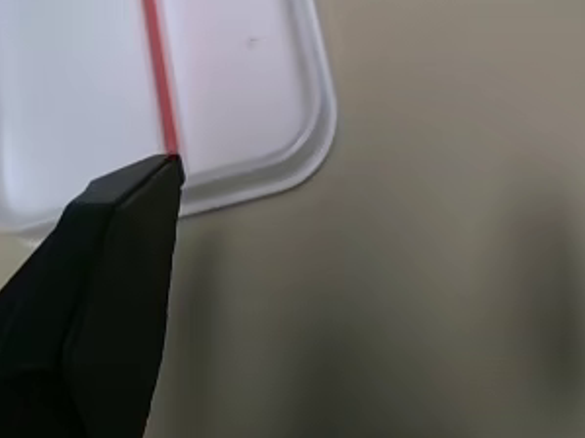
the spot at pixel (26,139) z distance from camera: 18.4 centimetres.
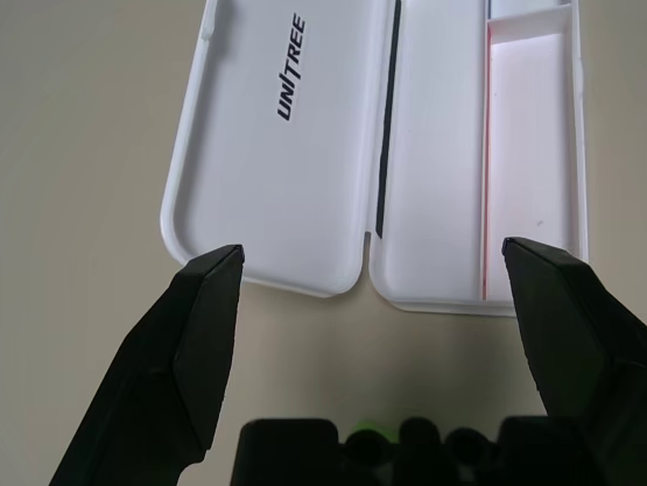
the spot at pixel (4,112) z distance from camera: 37.7 centimetres.
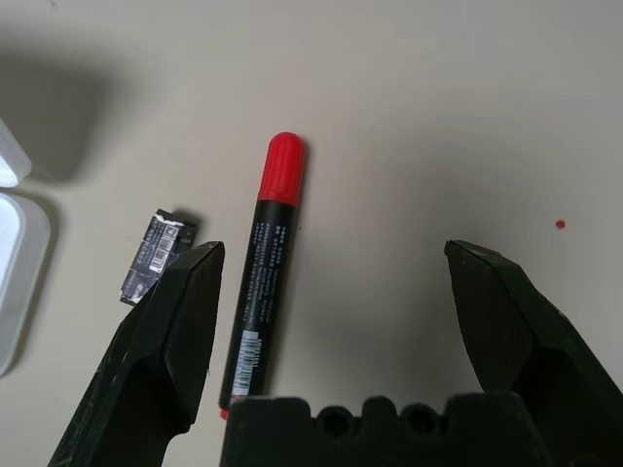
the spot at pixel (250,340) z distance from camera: 15.6 centimetres.
